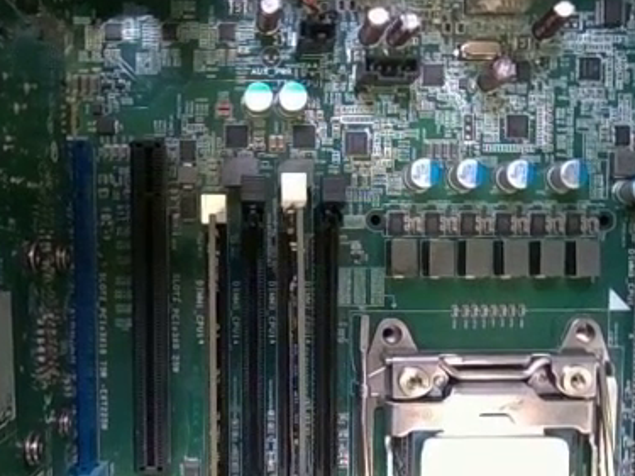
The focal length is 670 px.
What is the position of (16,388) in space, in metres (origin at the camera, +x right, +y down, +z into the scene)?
(-0.061, 0.030, 0.127)

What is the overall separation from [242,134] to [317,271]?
4.3 cm

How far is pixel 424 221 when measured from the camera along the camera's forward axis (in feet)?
0.634

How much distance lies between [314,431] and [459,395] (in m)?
0.042

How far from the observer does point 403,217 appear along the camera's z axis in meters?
0.192

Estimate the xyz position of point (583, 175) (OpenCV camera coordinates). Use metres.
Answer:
(0.072, -0.017, 0.192)

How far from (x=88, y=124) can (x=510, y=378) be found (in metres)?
0.138

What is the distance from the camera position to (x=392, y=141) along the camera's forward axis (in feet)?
0.634

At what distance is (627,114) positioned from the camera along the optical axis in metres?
0.203

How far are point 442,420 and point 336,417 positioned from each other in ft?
0.097

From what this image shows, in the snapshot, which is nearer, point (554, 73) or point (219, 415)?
point (219, 415)

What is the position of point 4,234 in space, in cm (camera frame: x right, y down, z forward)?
(-6.1, -0.1, 12.4)

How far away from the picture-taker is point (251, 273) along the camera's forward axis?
0.599 ft

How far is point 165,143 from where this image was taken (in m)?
0.181

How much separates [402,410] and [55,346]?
0.094m

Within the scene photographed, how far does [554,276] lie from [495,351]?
2.6cm

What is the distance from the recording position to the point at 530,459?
0.618 ft

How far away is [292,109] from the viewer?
0.598ft

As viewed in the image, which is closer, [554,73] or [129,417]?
[129,417]

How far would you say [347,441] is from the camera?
0.612 feet
